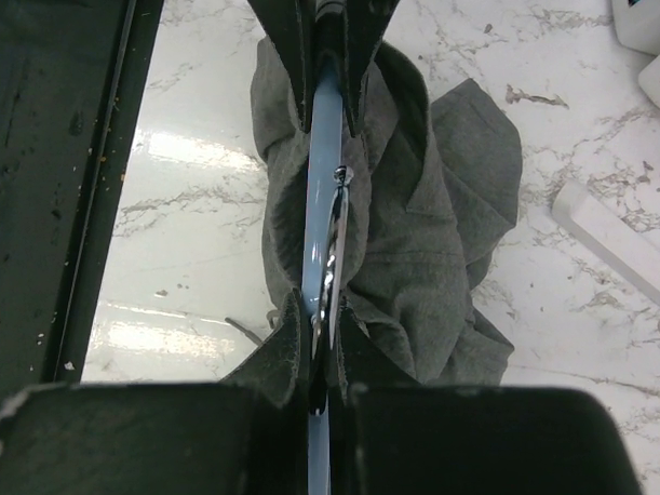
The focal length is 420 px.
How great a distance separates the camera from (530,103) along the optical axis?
38.5 centimetres

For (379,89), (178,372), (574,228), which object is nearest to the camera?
(379,89)

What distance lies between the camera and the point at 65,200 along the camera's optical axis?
1.077ft

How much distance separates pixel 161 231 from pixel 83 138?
0.315 feet

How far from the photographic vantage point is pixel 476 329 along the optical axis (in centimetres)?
30.7

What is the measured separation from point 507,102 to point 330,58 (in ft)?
0.898

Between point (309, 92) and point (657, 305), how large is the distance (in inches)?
15.79

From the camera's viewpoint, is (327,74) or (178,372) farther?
(178,372)

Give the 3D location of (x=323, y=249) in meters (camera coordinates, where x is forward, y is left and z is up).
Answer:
(0.145, 0.002, -0.001)

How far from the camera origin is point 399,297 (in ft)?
0.928

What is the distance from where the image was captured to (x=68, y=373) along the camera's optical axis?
1.067ft

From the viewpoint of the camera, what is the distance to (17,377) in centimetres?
31.5

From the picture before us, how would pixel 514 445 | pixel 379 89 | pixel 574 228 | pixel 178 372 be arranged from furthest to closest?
pixel 574 228, pixel 178 372, pixel 379 89, pixel 514 445

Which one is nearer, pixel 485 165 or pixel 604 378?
pixel 485 165

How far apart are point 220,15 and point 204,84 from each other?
62 millimetres

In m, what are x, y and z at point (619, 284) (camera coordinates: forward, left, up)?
(0.386, -0.266, -0.034)

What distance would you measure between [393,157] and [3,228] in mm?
298

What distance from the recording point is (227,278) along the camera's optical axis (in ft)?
1.120

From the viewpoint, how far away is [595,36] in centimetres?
39.8

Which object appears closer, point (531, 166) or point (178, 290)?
point (178, 290)

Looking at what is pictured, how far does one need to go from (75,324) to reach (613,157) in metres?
0.491

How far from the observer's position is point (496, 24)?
15.18 inches

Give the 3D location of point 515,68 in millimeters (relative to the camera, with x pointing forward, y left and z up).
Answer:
(385, -170, 163)
